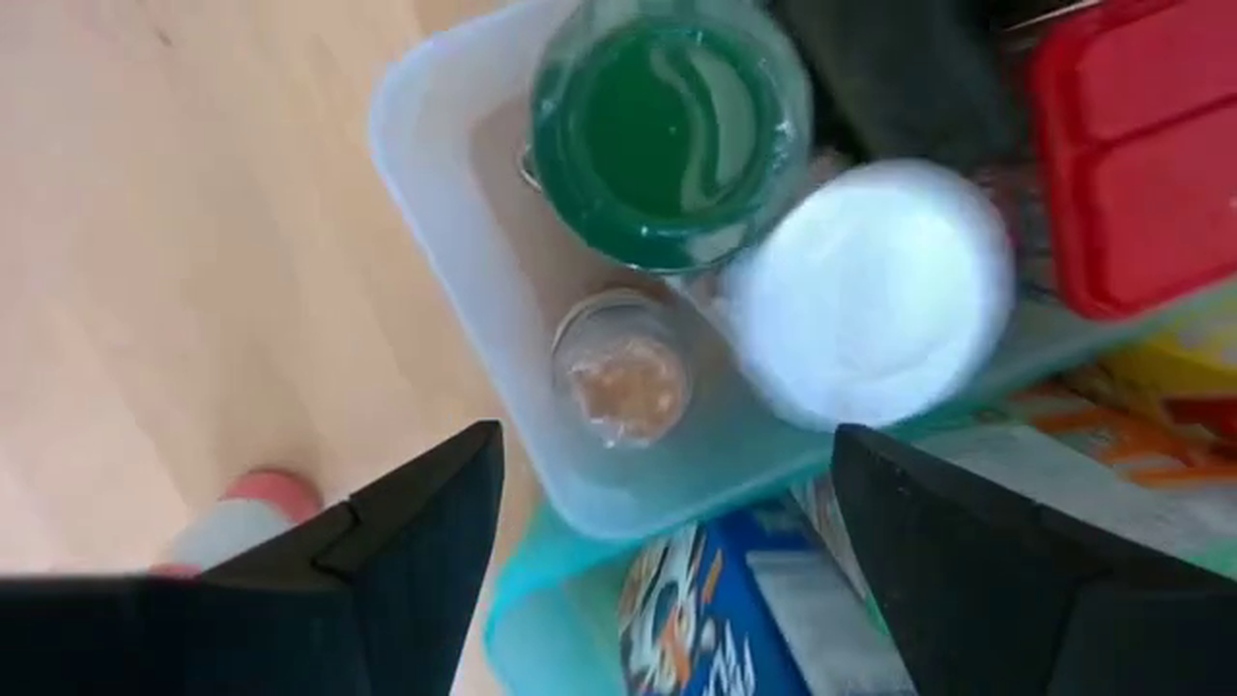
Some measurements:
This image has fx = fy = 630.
In a horizontally flipped copy of this photo, which side would the white cap at <870, 292> be on compared with the green-lidded jar, left or right?
left
Reading across the image the way English is read, which one comes earlier, the green-lidded jar or the white cap at <870, 292>?
the green-lidded jar
